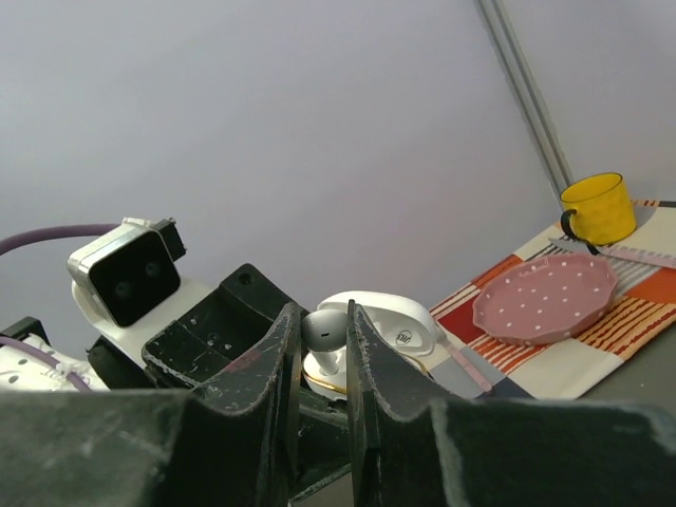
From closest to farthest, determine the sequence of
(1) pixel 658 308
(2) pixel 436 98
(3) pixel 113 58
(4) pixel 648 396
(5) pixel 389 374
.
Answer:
(5) pixel 389 374
(4) pixel 648 396
(1) pixel 658 308
(3) pixel 113 58
(2) pixel 436 98

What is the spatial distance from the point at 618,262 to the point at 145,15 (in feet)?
2.507

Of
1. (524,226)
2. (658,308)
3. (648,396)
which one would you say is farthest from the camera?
(524,226)

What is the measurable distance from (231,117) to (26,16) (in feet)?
0.943

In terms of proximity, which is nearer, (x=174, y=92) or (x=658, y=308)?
(x=658, y=308)

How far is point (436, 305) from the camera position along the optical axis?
78.1 cm

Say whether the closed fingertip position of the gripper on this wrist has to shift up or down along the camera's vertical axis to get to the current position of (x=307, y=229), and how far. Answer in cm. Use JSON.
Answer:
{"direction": "up", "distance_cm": 6.6}

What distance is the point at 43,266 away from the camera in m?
0.607

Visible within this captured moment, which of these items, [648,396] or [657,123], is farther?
[657,123]

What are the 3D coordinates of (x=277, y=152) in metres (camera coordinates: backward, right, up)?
(-0.666, -0.097, 0.168)

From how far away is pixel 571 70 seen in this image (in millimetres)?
686

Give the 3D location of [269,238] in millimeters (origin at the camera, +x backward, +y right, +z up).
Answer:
(-679, -111, 31)

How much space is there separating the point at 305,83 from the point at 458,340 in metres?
0.469

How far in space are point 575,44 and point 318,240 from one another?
0.519 m

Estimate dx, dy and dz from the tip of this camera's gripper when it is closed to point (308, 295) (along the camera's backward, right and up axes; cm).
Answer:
(-56.2, -4.6, -4.5)

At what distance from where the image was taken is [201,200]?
25.25 inches

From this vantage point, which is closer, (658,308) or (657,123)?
(658,308)

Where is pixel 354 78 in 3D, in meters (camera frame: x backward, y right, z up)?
(-0.686, 0.027, 0.297)

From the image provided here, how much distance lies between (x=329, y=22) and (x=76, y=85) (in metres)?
0.388

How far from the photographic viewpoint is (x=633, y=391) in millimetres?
406

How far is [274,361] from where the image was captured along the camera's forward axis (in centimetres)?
9.3

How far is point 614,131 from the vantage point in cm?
68.1

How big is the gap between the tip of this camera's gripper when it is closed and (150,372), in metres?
0.105

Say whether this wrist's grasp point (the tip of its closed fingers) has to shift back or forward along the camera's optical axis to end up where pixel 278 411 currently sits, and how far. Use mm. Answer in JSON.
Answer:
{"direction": "back", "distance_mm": 87}

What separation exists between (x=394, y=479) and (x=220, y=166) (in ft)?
2.106

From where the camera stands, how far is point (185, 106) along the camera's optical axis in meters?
0.618

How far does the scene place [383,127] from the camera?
0.711 meters
